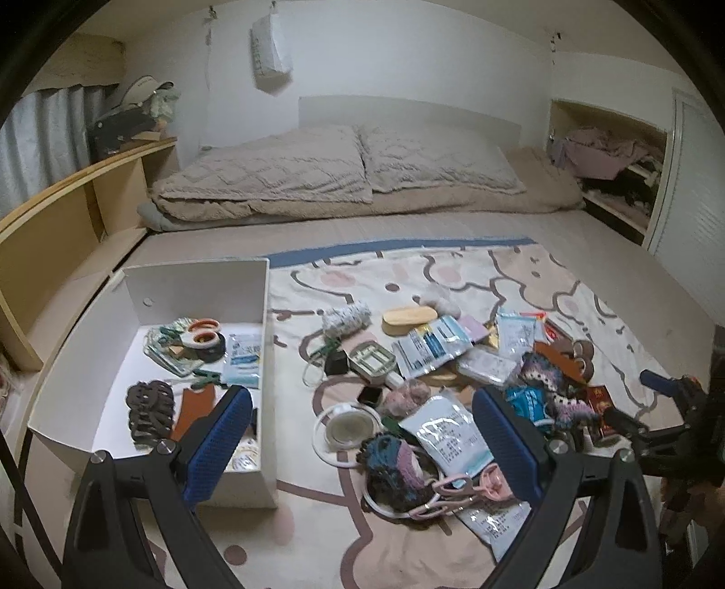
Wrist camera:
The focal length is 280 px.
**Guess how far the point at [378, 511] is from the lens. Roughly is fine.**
21 cm

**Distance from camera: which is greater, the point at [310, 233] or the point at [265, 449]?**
the point at [310, 233]

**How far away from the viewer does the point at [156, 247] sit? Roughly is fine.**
66 cm

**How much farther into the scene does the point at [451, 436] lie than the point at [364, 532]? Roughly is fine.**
5 cm

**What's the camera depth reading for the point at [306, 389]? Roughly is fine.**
34 cm

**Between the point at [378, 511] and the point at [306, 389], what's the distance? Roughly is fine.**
18 cm

